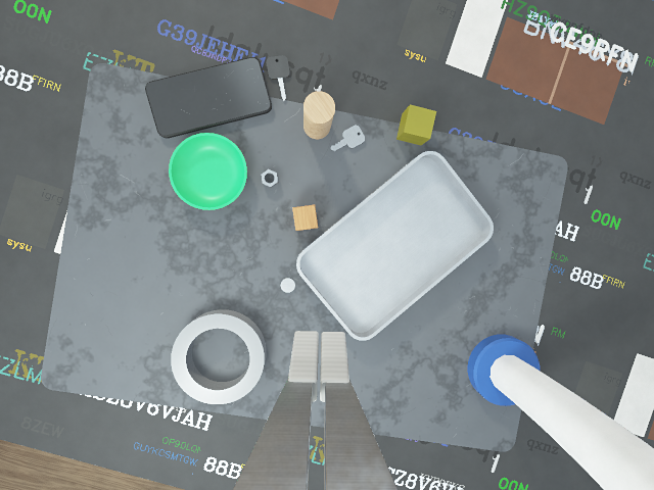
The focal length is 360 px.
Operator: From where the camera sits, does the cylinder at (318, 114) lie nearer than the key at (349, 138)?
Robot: yep
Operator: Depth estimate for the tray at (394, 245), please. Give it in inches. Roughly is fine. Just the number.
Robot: 18
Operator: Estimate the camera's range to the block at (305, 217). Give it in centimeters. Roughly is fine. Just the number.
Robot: 42
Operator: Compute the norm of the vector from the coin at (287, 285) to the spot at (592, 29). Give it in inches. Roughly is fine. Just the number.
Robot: 21
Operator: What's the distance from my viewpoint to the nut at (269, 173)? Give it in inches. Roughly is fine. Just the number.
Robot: 17
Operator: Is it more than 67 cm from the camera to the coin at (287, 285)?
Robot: nope
